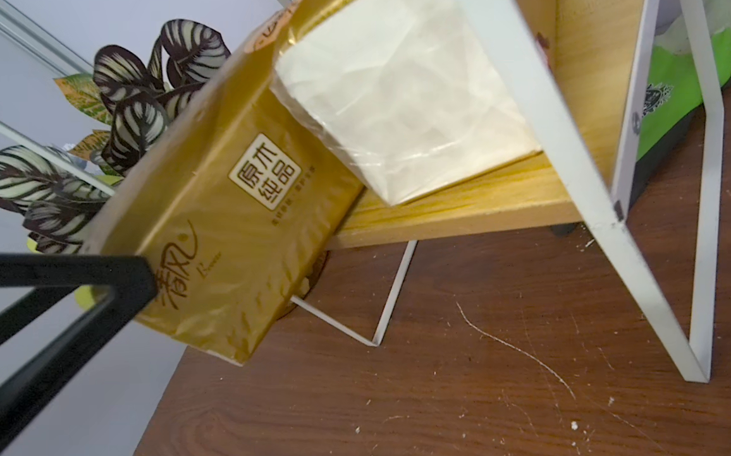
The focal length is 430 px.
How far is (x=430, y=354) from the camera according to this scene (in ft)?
1.207

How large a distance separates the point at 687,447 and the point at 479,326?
17.4 cm

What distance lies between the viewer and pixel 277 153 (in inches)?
8.40

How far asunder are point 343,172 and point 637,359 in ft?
0.686

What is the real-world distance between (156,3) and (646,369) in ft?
2.297

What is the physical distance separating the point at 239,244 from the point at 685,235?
278 mm

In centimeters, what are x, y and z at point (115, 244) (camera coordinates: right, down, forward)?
(-9.9, 0.8, 20.1)

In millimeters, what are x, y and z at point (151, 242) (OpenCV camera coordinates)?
(-83, 7, 193)

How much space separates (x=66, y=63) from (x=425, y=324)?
714mm

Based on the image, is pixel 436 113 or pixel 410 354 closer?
pixel 436 113

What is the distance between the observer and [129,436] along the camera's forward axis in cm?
71.4

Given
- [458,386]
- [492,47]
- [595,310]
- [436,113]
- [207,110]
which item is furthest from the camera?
[458,386]

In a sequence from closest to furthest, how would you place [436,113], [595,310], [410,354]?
[436,113] < [595,310] < [410,354]

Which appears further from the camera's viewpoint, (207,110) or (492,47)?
(207,110)

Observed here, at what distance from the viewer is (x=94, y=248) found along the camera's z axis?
21.8 cm

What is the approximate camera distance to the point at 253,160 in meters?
0.209

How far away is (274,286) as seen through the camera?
0.215m

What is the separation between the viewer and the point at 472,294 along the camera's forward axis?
0.371 metres

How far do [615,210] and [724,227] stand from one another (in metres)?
0.182

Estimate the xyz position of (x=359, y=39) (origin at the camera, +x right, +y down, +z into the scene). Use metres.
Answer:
(0.000, -0.061, 0.162)

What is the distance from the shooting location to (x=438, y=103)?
0.536 ft

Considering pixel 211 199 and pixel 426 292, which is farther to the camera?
pixel 426 292

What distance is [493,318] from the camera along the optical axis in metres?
0.338
